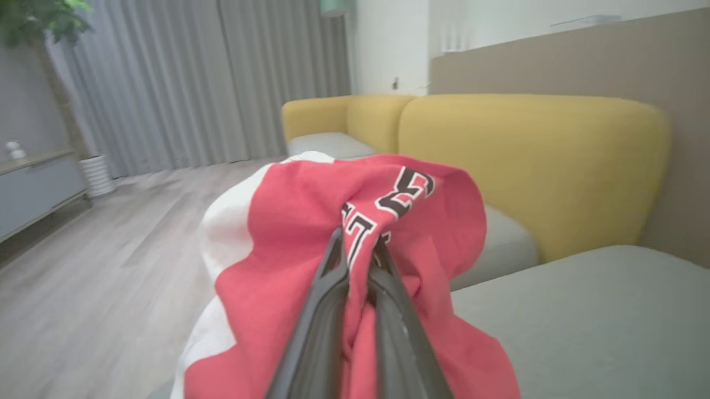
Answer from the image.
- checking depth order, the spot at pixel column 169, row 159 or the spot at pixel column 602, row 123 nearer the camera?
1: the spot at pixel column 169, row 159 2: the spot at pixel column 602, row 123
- 2
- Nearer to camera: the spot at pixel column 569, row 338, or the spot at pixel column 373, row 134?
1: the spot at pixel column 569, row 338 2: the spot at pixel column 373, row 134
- 1
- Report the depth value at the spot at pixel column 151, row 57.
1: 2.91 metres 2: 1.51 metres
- 1
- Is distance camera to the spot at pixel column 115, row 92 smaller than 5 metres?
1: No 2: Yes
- 2
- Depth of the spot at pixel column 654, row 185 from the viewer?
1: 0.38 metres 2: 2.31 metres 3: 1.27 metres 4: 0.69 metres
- 4
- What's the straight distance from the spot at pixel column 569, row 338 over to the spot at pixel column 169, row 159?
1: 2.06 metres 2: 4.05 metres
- 2
